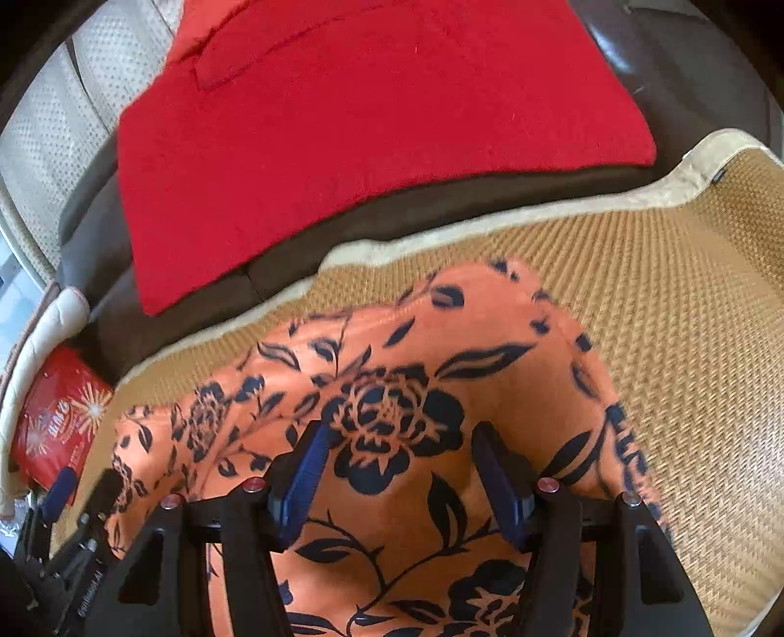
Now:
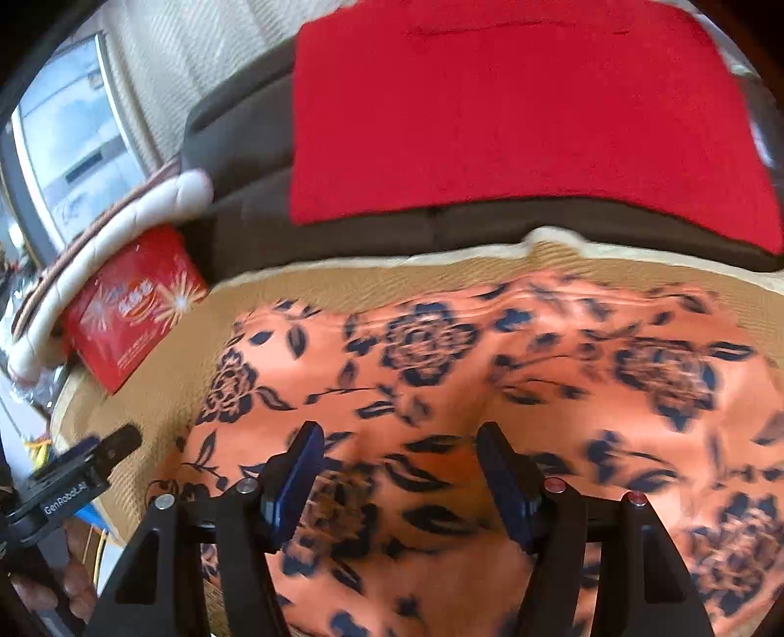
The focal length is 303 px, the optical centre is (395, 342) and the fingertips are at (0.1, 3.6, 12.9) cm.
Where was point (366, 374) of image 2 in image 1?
[180, 457]
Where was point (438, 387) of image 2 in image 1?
[203, 462]
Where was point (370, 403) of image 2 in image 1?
[177, 482]
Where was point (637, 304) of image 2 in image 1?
[374, 325]
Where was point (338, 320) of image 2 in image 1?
[167, 413]
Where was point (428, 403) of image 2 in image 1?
[198, 477]
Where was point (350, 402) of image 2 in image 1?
[171, 483]
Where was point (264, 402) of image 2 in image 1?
[137, 492]
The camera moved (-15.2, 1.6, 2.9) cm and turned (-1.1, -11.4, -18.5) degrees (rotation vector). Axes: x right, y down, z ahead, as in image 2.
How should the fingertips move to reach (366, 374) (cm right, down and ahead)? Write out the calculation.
Same point in image 1: (180, 457)
Lens distortion: too large to triangulate
Estimated depth ≈ 21.8 cm
Right of the camera = (x − centre x) × depth ÷ focal length = (366 − 395) × 21.8 ÷ 303 = -2.1 cm
Down from the camera = (y − centre y) × depth ÷ focal length = (374 − 342) × 21.8 ÷ 303 = 2.3 cm
Offset = (right, down, depth) − fingertips = (-2.1, 2.3, 21.8) − (0.1, 3.6, 12.9) = (-2.2, -1.3, 8.9) cm
Is that point where the fingertips would close? no
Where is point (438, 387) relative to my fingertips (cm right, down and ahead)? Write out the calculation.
Same point in image 1: (203, 462)
Lens distortion: too large to triangulate
Estimated depth ≈ 18.6 cm
Right of the camera = (x − centre x) × depth ÷ focal length = (438 − 395) × 18.6 ÷ 303 = 2.6 cm
Down from the camera = (y − centre y) × depth ÷ focal length = (387 − 342) × 18.6 ÷ 303 = 2.8 cm
Offset = (right, down, depth) − fingertips = (2.6, 2.8, 18.6) − (0.1, 3.6, 12.9) = (2.5, -0.8, 5.7) cm
Is that point where the fingertips would close? no
